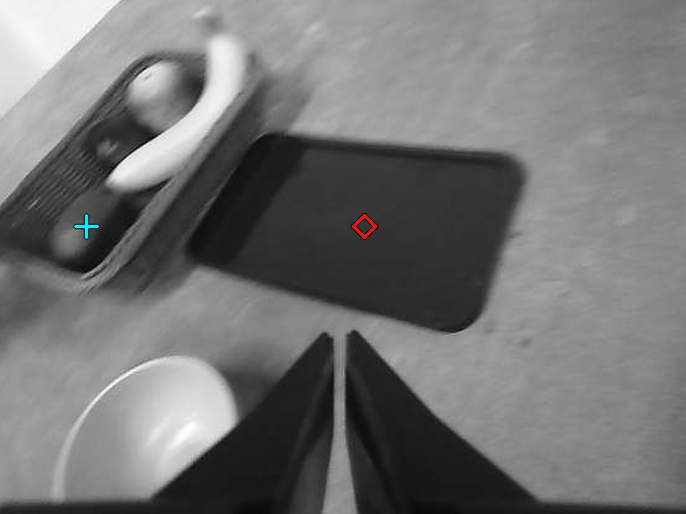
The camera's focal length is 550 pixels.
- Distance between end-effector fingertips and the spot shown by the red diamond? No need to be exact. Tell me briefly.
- 13 in from the fingertips.
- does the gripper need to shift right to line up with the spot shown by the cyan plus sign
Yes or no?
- No
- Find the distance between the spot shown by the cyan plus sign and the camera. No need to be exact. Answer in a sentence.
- The spot shown by the cyan plus sign sits about 19 in away.
